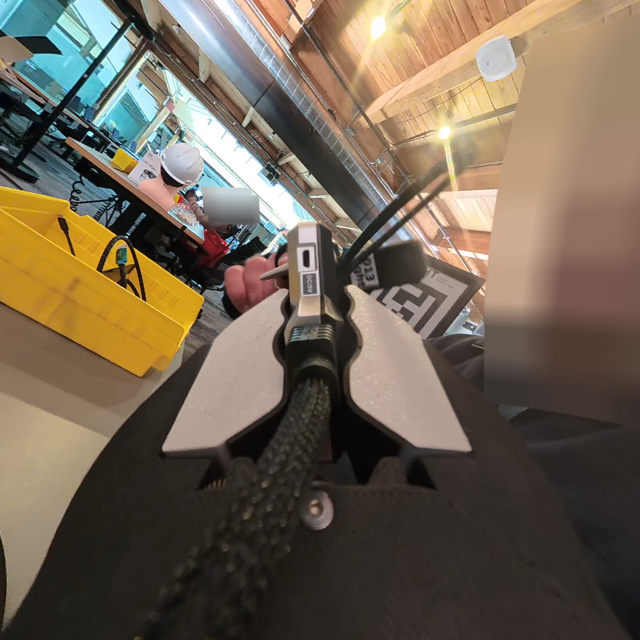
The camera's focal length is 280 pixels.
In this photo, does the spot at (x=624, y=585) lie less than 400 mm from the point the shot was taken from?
yes
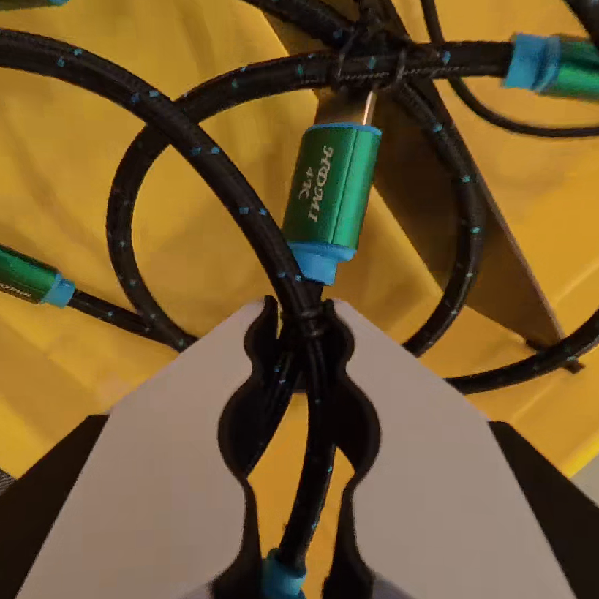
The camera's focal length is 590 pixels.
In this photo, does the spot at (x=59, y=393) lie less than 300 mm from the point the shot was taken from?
yes
